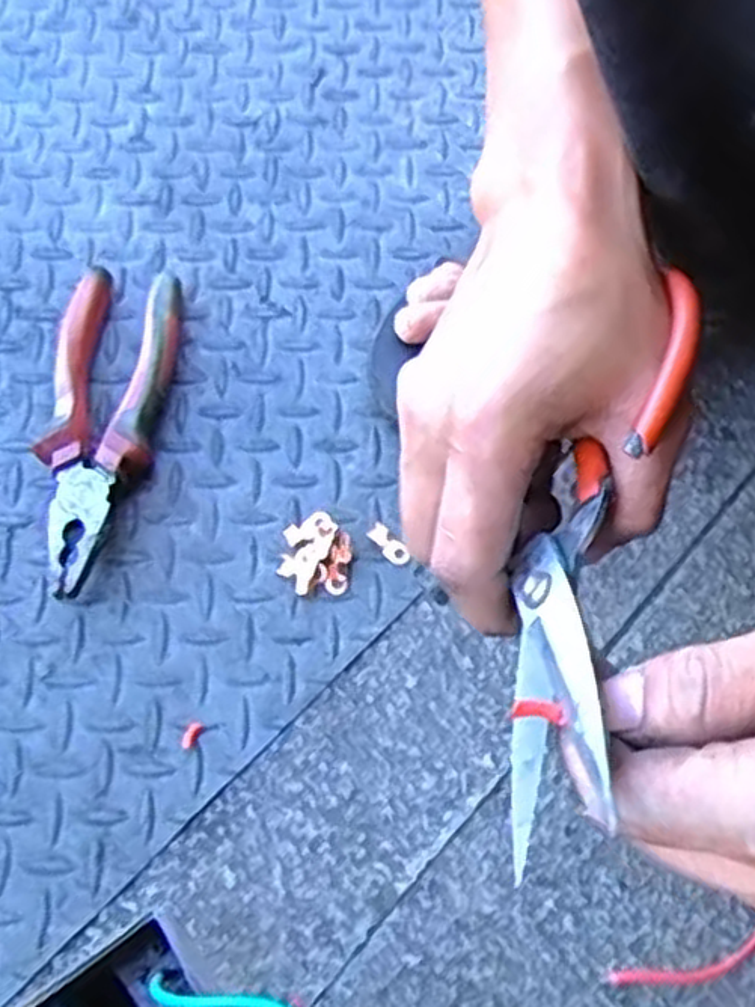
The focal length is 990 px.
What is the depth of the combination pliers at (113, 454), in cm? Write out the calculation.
Opposite edges: (111, 285), (50, 587)
True size parallel to the image plane ~ 16.6 cm
Size in pixels = sqrt((111 - 50)**2 + (587 - 285)**2) = 308 px
Depth = focal length * true size / size in pixels = 990 * 16.6 / 308 = 53.4 cm
